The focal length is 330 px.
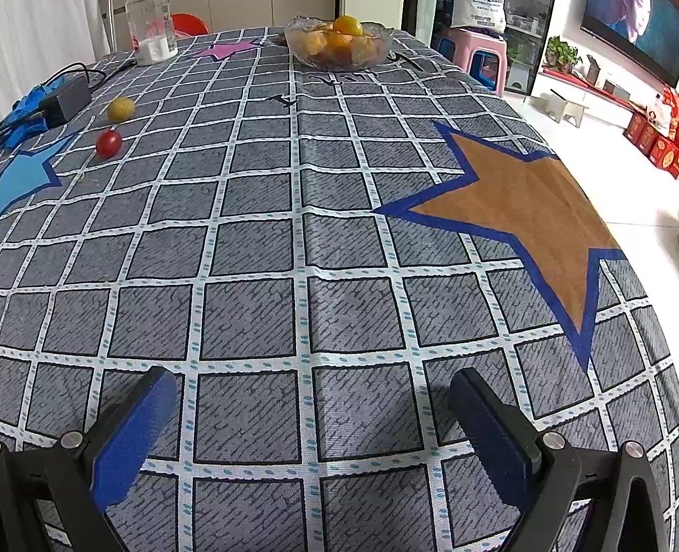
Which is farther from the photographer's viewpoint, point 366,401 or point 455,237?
point 455,237

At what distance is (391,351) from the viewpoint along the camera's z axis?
12.2cm

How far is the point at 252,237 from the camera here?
0.497 ft

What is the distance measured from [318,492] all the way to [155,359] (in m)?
0.08

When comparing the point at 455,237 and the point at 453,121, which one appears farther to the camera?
the point at 453,121

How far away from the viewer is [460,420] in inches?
3.93

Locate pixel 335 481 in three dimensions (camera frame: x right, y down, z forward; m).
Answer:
(0.000, 0.066, 0.092)

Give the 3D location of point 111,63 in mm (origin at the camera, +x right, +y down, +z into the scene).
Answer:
(-402, -389, 397)

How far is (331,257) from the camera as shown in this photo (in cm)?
14.7

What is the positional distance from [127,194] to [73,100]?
25.6 centimetres

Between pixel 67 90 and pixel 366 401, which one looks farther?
pixel 67 90

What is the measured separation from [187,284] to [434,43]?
178.2cm

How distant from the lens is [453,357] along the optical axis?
12.2cm

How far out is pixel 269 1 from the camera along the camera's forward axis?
3.491ft

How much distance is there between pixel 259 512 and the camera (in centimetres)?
8.3

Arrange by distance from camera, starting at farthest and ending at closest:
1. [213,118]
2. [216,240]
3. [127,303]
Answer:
[213,118] → [216,240] → [127,303]

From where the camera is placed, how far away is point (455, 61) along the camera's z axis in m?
1.32

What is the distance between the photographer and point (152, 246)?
14.5 centimetres

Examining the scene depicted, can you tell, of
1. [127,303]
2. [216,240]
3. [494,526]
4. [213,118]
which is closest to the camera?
[494,526]

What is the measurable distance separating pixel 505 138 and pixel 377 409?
0.742 ft

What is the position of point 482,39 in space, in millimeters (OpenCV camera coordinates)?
(712, -1118, 1169)

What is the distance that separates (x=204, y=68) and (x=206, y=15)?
4.052 ft

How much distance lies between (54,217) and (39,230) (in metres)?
0.01
